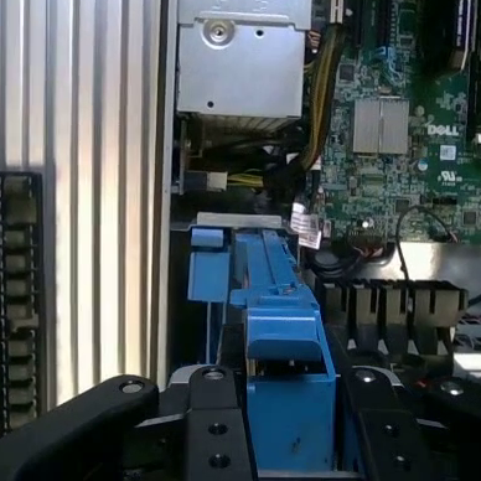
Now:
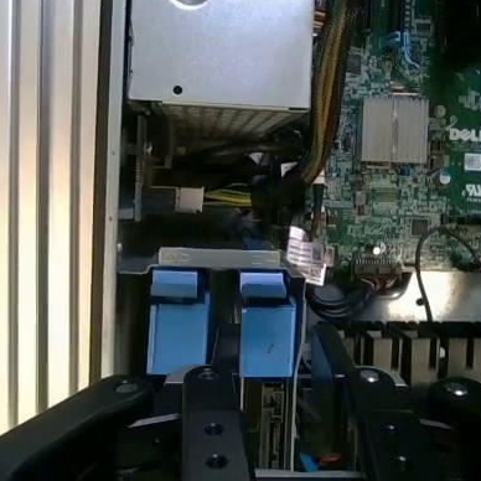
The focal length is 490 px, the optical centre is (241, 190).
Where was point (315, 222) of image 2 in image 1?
[313, 200]
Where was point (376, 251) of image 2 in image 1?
[365, 224]
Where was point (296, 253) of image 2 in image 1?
[298, 223]
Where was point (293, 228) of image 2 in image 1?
[295, 204]
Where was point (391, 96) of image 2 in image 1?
[378, 98]
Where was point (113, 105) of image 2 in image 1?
[167, 115]
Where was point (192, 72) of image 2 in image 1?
[220, 92]
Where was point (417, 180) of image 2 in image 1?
[400, 167]
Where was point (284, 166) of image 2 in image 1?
[289, 156]
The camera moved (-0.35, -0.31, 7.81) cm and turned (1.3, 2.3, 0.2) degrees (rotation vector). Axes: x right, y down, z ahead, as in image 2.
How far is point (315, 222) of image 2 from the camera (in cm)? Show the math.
Same point in image 1: (313, 200)
Lens distortion: small
Without the rotation = (313, 200) rotated by (-1.3, -2.3, -0.2) degrees = (293, 211)
Shift in x = 293 - 315 = -22 px
Pixels from centre = 293 - 241 = 52 px
Depth = (focal length * move right - pixels from centre * move ahead) / shift = (490 * (-0.35) - 52 * 7.81) / (-22) = (-171.5 - 406.12) / (-22) = -577.62 / (-22) = 26.3 cm
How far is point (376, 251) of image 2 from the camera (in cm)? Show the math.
Same point in image 1: (365, 224)
Lens distortion: small
Without the rotation = (365, 224) rotated by (-1.3, -2.3, -0.2) degrees = (345, 234)
Shift in x = 345 - 376 = -31 px
Pixels from centre = 345 - 241 = 104 px
Depth = (focal length * move right - pixels from centre * move ahead) / shift = (490 * (-0.35) - 104 * 7.81) / (-31) = (-171.5 - 812.24) / (-31) = -983.74 / (-31) = 31.7 cm
